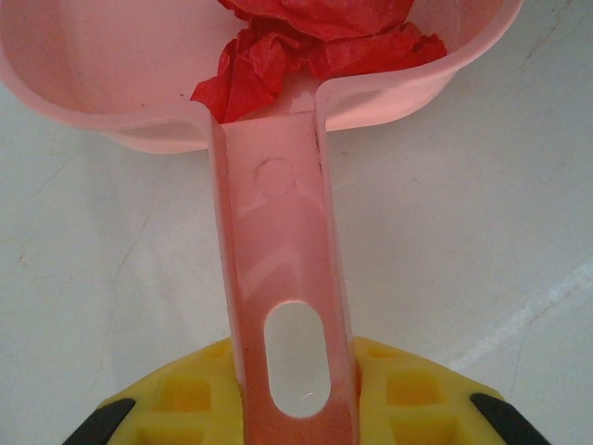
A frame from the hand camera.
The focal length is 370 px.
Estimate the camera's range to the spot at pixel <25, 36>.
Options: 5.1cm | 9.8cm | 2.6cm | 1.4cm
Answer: 9.8cm
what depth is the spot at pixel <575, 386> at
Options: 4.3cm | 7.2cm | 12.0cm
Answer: 12.0cm
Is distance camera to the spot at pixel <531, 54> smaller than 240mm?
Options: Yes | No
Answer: Yes
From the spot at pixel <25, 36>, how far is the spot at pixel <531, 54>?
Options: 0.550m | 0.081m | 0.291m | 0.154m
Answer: 0.154m
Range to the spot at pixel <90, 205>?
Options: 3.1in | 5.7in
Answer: 5.7in
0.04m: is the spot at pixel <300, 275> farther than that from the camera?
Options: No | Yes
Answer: Yes
